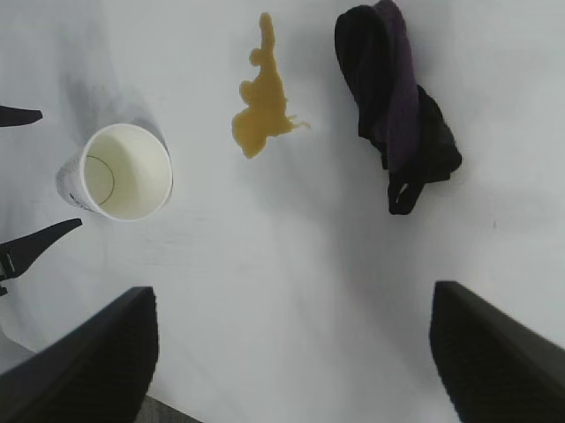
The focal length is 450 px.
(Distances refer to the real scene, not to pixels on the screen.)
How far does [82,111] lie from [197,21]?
0.193 meters

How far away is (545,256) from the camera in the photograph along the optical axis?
25.0 centimetres

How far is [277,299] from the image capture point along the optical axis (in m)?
0.364

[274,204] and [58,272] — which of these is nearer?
[274,204]

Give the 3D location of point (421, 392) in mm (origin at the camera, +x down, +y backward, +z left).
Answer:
(126, -300, -89)

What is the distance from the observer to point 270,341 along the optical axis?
0.373 metres

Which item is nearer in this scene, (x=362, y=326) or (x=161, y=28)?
(x=362, y=326)

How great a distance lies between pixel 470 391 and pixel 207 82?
0.335 meters

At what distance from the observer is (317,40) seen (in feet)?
1.039

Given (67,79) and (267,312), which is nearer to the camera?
(267,312)

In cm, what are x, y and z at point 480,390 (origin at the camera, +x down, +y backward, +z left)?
(4.0, -9.6, -4.1)

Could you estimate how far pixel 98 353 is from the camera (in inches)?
3.47

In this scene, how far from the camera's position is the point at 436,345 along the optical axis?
4.67 inches

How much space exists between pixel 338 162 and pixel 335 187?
18 mm

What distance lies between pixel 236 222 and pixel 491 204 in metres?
0.200

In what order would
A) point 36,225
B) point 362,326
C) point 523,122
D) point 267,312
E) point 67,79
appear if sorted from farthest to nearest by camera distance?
point 36,225 > point 67,79 > point 267,312 > point 362,326 > point 523,122

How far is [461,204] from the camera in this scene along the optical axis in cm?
27.2

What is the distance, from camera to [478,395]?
0.319 feet

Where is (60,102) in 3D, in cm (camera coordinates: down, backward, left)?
(-11.3, -52.0, 25.6)

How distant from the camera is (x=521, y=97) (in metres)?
0.248

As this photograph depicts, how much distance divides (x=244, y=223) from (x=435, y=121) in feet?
0.593

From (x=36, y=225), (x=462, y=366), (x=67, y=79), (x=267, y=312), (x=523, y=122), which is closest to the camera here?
(x=462, y=366)

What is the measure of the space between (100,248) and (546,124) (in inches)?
17.46
